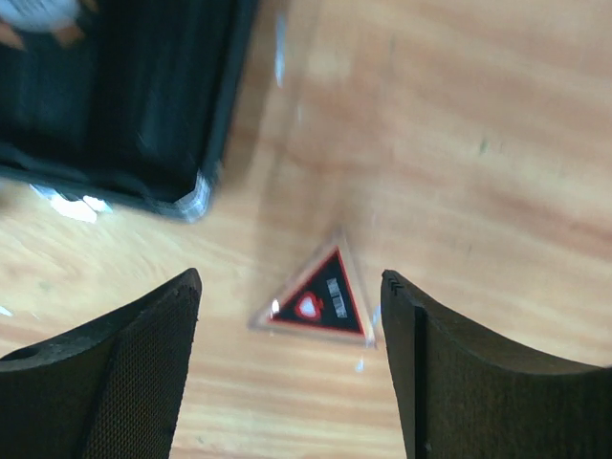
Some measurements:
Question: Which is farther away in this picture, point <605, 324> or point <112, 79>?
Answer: point <605, 324>

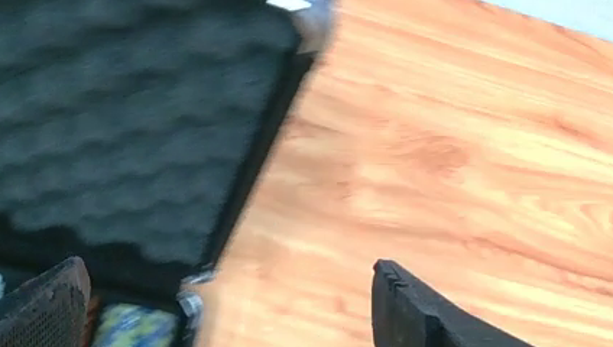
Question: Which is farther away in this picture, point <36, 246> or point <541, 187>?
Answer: point <541, 187>

